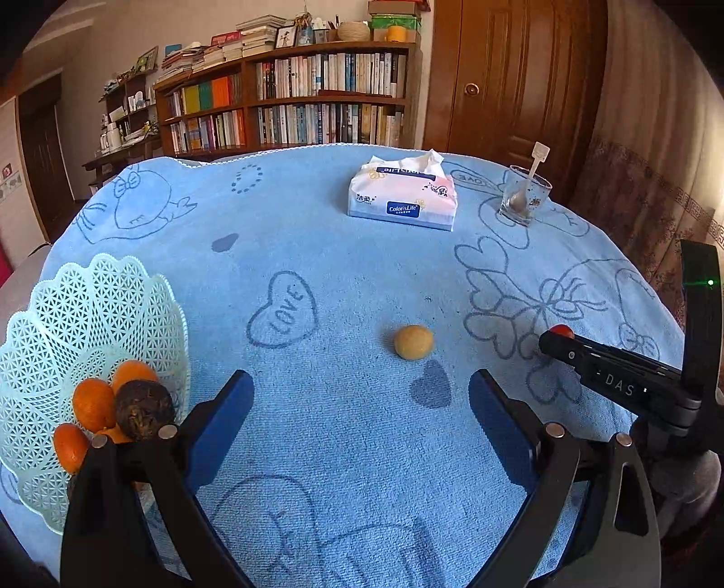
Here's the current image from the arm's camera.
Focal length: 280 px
In the real scene, the tomato at (562, 329) and the small tan round fruit at (413, 343) are separated by 12.9 centimetres, point to point.
In camera coordinates, the tissue pack at (403, 197) has a depth of 29.8 centimetres.
The distance between the camera and the spoon at (524, 199) comes out to 33.2 centimetres.
From where the picture was taken, the small tan round fruit at (413, 343) is about 18.7 centimetres away.
Of the two, the dark wrinkled fruit at (144, 410) and the tomato at (562, 329), the farther is the tomato.
The point at (377, 113) is more remote from the camera than the point at (199, 462) by 96.4 centimetres.
The depth at the point at (255, 489) is 12.4 centimetres.
Out of the point at (292, 519) and the point at (547, 163), the one further from the camera is the point at (547, 163).
